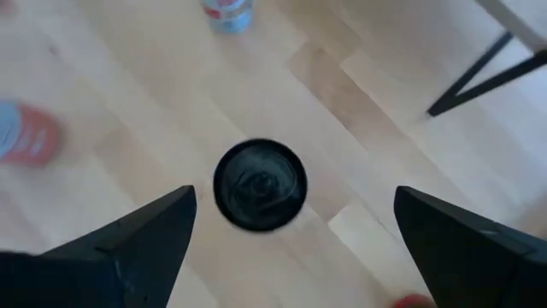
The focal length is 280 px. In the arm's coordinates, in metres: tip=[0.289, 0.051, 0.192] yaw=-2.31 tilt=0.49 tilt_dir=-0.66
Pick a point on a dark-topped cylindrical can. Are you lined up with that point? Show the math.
Dark-topped cylindrical can: pixel (261, 183)
Spot straight below the gripper: (289, 194)
Gap right in the image ≈ -0.031 m
Gap up in the image ≈ 0.012 m
Image right, in the arm's axes = (cos(yaw), sin(yaw)) = (cos(-2.31), sin(-2.31)) = (-0.674, -0.739)
Image up, in the arm's axes = (-sin(yaw), cos(yaw)) = (0.739, -0.674)
Move = gap right × image right + gap up × image up = -0.031 × (-0.674, -0.739) + 0.012 × (0.739, -0.674) = (0.030, 0.015) m
Target = tip + move = (0.289, 0.051) + (0.030, 0.015) = (0.319, 0.066) m
Length of the move = √(0.030² + 0.015²) = 0.034 m
Lined up (within 0.02 m)? 0.034 ≥ 0.02, so no
